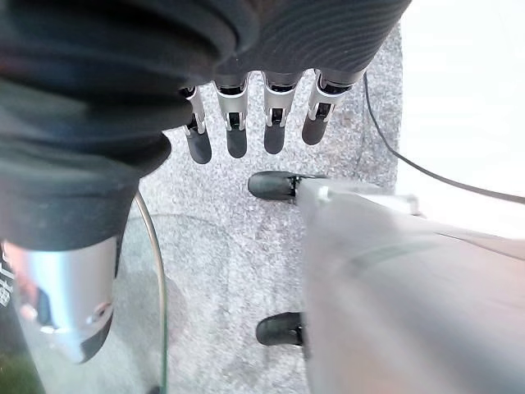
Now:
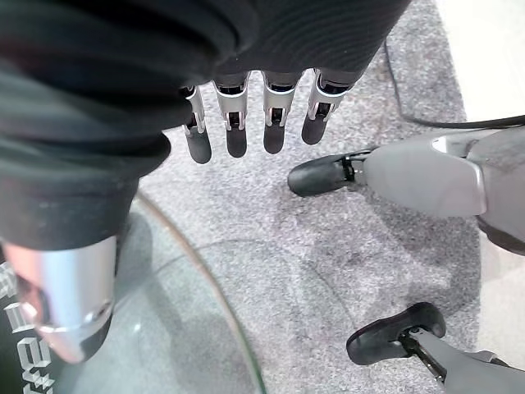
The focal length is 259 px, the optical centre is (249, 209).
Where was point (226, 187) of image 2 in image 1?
[197, 171]
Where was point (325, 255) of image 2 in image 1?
[260, 250]
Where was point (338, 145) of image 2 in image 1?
[296, 165]
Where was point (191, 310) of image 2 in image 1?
[137, 265]
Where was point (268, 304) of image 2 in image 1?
[204, 276]
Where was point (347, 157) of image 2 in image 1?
[297, 177]
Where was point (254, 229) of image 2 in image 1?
[210, 212]
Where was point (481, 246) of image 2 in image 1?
hidden
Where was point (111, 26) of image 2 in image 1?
on the gripper
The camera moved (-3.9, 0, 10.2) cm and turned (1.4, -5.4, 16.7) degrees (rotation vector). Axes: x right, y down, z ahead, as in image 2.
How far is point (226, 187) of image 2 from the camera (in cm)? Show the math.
Same point in image 1: (197, 171)
Lens distortion: small
Without the rotation = (197, 171) rotated by (-1.4, 5.4, -16.7) degrees = (214, 191)
Parallax in x = 214 - 226 = -12 px
Pixels from centre = 214 - 249 = -35 px
Depth = (focal length * move right - pixels from centre * move ahead) / parallax = (259 * (-3.9) - (-35) * 10.2) / (-12) = (-1010.1 - (-357)) / (-12) = -653.1 / (-12) = 54.4 cm
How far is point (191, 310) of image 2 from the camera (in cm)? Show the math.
Same point in image 1: (137, 265)
Lens distortion: small
Without the rotation = (137, 265) rotated by (-1.4, 5.4, -16.7) degrees = (185, 295)
Parallax in y = 295 - 310 = -15 px
Pixels from centre = 295 - 209 = 86 px
Depth = (focal length * move down - pixels from centre * move ahead) / parallax = (259 * 0 - 86 * 10.2) / (-15) = (0 - 877.2) / (-15) = -877.2 / (-15) = 58.5 cm
